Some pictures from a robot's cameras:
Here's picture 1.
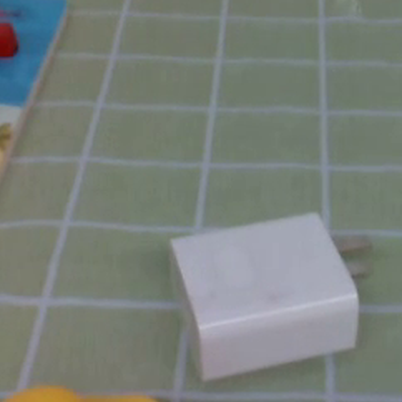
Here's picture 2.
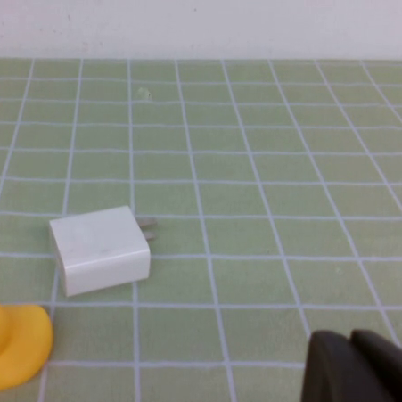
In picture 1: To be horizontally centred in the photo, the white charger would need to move left.
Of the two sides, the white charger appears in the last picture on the left.
